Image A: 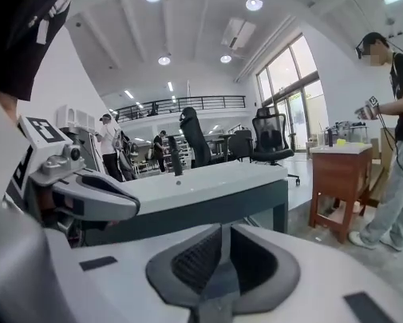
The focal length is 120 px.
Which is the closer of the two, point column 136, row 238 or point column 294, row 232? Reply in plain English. The nearer one is point column 136, row 238.
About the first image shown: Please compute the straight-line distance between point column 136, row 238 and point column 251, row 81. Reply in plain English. approx 7.24 meters
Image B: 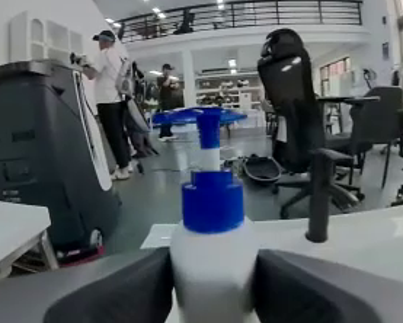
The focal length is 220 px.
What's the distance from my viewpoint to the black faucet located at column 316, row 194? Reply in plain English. Roughly 0.36 meters from the viewpoint.
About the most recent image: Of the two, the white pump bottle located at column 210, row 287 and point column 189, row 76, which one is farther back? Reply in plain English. Point column 189, row 76 sits farther back.
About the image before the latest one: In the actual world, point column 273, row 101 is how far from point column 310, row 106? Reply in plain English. approx 1.94 meters
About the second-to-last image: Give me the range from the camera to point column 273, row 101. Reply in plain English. It's 4.51 meters away.
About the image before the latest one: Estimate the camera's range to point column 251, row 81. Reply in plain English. 5.30 meters from the camera.
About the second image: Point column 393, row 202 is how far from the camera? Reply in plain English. Depth: 1.19 meters.
